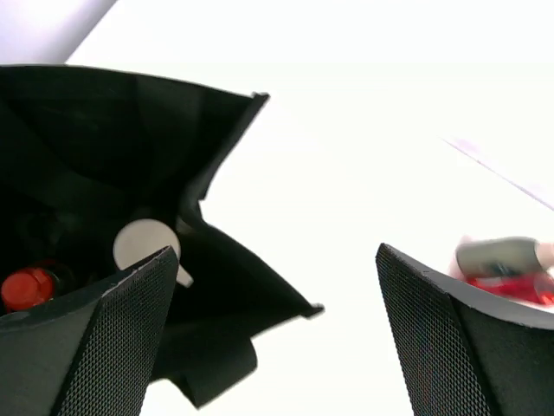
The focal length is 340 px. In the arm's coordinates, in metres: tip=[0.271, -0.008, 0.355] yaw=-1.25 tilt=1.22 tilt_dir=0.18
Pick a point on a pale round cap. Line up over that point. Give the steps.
Pale round cap: pixel (143, 245)
Where the gripper would land: (188, 298)
Offset right in the picture ≈ -0.059 m
Offset up in the picture ≈ 0.029 m
Picture right, in the arm's axes = (cos(yaw), sin(yaw)) = (cos(-1.25), sin(-1.25)) = (0.315, -0.949)
Picture up, in the arm's axes = (-sin(yaw), cos(yaw)) = (0.949, 0.315)
Move = offset right × picture right + offset up × picture up = -0.059 × (0.315, -0.949) + 0.029 × (0.949, 0.315) = (0.009, 0.065) m
Goal = tip + move = (0.271, -0.008) + (0.009, 0.065) = (0.280, 0.057) m
Length of the move = √(0.009² + 0.065²) = 0.066 m
Already lined up (within 0.02 m)? 0.066 ≥ 0.02, so no
